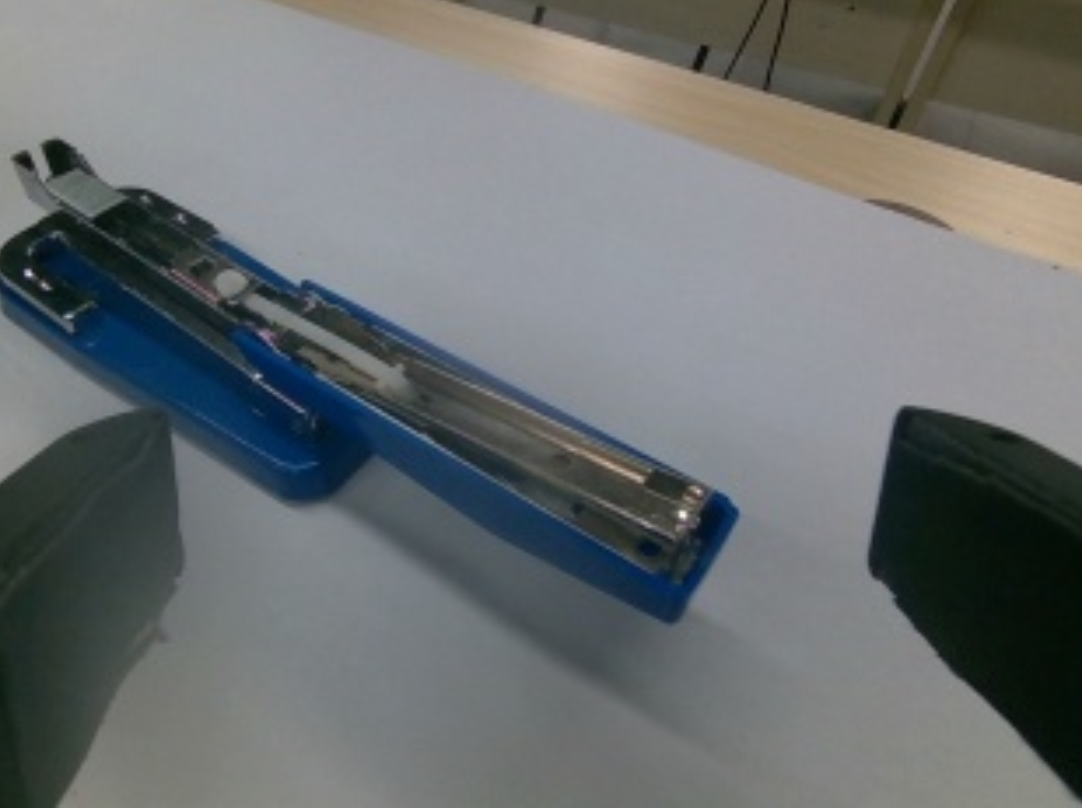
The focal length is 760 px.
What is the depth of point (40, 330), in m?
0.213
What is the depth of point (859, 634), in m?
0.159
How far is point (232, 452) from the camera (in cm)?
18.4
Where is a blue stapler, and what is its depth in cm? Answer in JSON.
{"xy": [292, 379], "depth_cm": 17.1}
